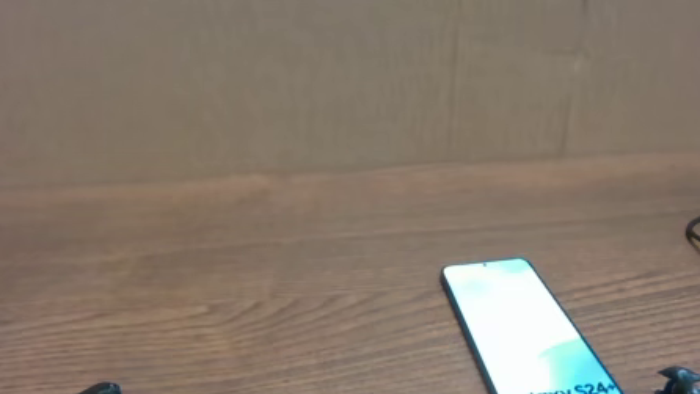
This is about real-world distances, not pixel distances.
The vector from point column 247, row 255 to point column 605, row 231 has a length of 33.5 centimeters.
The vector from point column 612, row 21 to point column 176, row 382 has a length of 58.2 centimeters.
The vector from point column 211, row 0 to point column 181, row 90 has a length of 10.2 centimeters.
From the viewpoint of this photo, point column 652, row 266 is 41.6 centimeters away.
